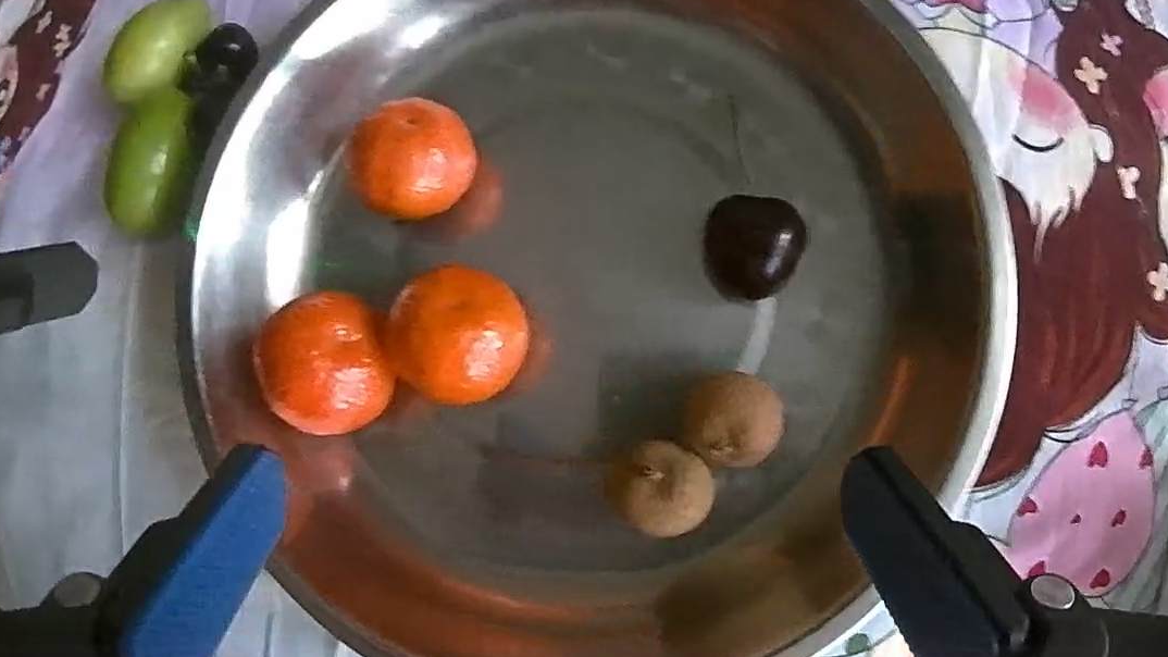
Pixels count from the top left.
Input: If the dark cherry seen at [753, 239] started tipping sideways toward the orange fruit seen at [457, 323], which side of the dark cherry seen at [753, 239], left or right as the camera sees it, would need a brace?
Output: Left
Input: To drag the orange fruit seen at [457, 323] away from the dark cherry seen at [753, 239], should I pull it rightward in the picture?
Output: No
